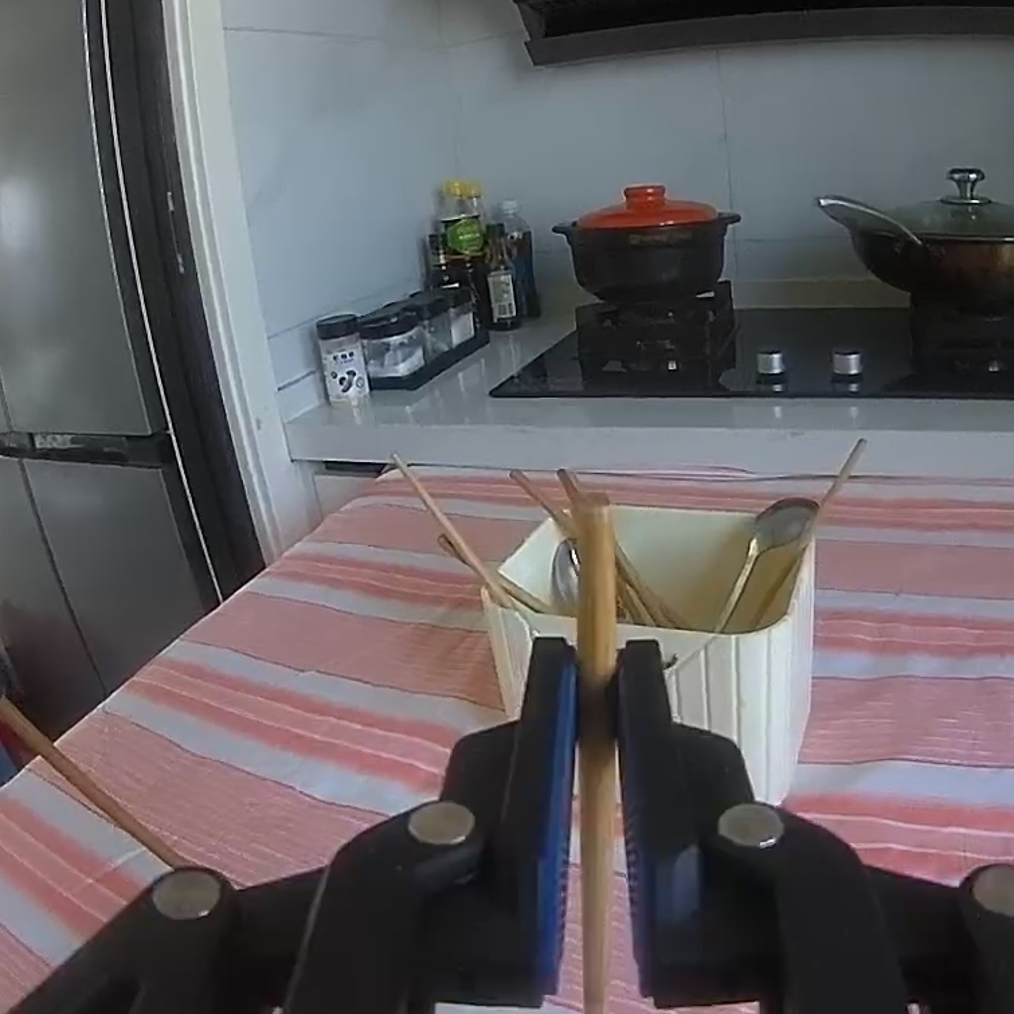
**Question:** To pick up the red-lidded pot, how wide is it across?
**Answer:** 20.3 cm

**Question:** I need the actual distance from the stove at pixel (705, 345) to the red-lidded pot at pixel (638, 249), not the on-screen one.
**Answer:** 15.3 cm

